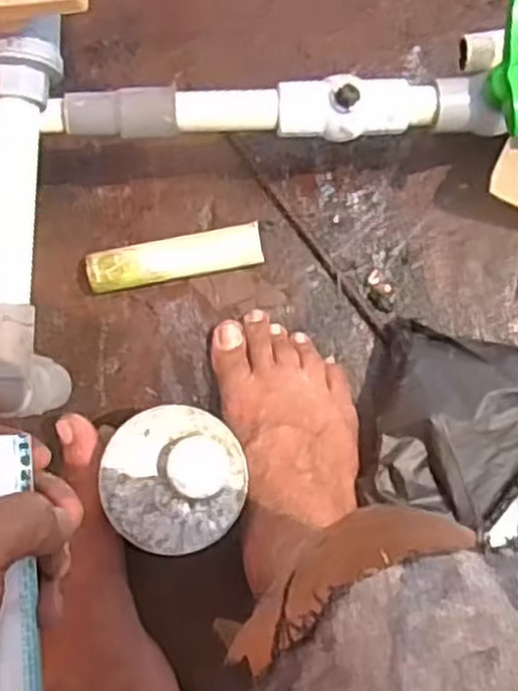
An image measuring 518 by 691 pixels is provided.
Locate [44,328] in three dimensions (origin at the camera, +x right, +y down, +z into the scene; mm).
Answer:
(-173, -13, 628)

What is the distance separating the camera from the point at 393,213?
0.632m

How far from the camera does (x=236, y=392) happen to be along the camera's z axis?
0.597m

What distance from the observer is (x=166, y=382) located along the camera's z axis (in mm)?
631

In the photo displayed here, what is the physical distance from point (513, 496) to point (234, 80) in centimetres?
38.4

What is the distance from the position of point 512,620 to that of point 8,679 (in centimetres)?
24.5

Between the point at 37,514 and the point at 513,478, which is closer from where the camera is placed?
the point at 37,514

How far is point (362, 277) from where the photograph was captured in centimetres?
63.0

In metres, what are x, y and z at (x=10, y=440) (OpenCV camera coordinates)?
(-0.110, 0.042, 0.344)

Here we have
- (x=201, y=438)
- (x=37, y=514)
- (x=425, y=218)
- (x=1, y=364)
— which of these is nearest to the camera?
(x=37, y=514)

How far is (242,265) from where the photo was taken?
24.10 inches

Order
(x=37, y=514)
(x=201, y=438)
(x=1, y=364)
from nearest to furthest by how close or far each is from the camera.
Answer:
1. (x=37, y=514)
2. (x=1, y=364)
3. (x=201, y=438)

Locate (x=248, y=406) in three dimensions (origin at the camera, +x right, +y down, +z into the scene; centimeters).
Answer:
(-0.8, 4.5, 58.6)

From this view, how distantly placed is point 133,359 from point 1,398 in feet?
0.642

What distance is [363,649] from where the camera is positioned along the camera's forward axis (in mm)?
158

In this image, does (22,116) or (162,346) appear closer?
(22,116)

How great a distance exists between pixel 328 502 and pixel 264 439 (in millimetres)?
63

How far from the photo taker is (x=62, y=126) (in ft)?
1.731

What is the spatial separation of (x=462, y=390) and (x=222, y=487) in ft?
0.601

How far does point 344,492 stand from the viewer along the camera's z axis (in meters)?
0.584

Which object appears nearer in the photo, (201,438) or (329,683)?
(329,683)

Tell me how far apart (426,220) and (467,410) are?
159mm

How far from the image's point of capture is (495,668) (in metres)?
0.149
